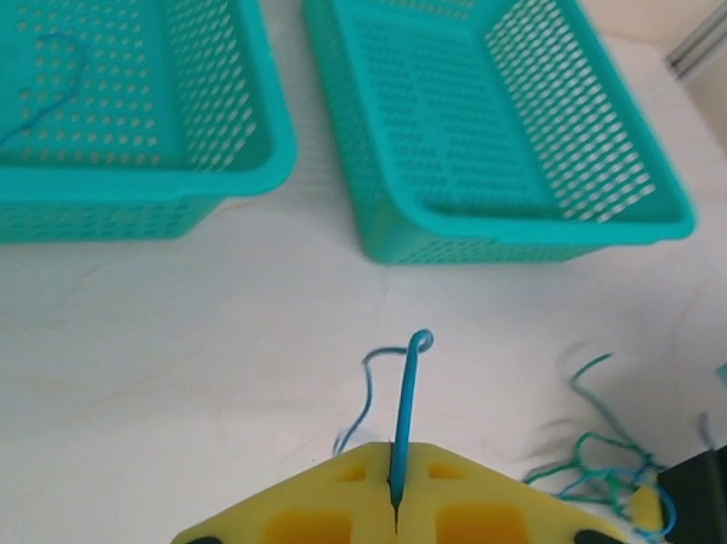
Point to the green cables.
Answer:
(598,462)

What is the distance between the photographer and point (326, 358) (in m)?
0.353

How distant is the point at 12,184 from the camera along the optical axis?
0.221m

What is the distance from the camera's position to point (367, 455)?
0.086m

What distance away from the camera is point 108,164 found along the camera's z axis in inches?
14.00

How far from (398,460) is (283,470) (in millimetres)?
248

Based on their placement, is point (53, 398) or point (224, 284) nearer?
point (53, 398)

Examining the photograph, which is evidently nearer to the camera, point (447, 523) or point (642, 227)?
point (447, 523)

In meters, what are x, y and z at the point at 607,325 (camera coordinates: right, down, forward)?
(0.204, 0.044, 0.463)

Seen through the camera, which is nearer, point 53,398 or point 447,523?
point 447,523

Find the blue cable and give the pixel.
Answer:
[404,401]

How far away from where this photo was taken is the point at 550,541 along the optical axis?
62mm

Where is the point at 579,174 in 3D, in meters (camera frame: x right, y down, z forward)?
(0.187, -0.084, 0.478)

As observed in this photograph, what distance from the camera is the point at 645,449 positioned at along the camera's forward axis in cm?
41.5

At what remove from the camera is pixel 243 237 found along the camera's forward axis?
371 mm

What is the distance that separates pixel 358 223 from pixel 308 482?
1.090ft

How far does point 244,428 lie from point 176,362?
0.053 meters

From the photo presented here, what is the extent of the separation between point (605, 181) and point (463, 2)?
0.247 metres

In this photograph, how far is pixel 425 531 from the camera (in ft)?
0.213
